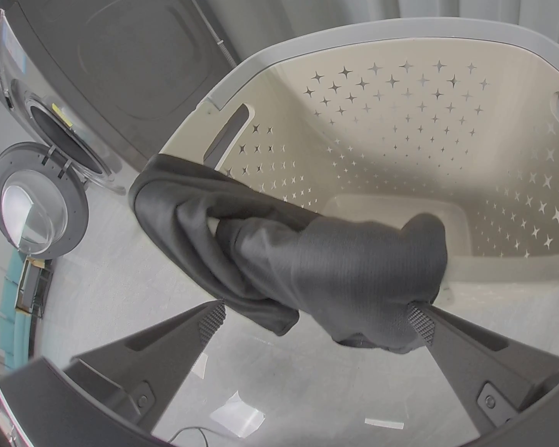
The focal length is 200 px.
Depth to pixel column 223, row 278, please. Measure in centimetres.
Roughly 12.8 cm.
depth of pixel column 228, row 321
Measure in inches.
About 18.2 in.
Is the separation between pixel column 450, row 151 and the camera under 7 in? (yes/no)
no
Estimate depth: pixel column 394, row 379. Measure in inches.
About 10.3 in.
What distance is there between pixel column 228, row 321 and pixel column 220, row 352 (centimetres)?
7.9 cm or so.
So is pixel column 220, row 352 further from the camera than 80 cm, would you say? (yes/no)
no
